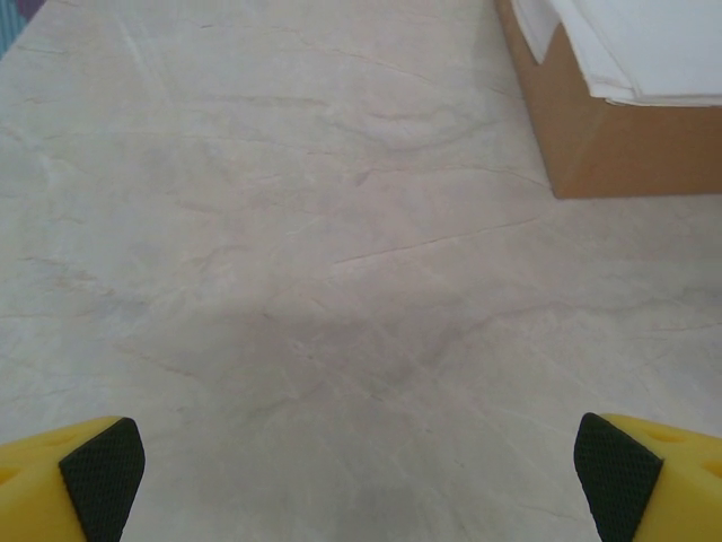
**depth of the spot at column 459, row 97**
10.3 inches

**how much deeper in the frame is the spot at column 451, row 143 than the spot at column 91, row 405**
2.5 inches

**I need to know which of the spot at column 702, row 242 and the spot at column 166, row 468 is farther from the camera.**
The spot at column 702, row 242

**Let me know the depth of the spot at column 271, row 352.**
7.4 inches

**The spot at column 459, row 291 is how far from the camera?**
7.8 inches

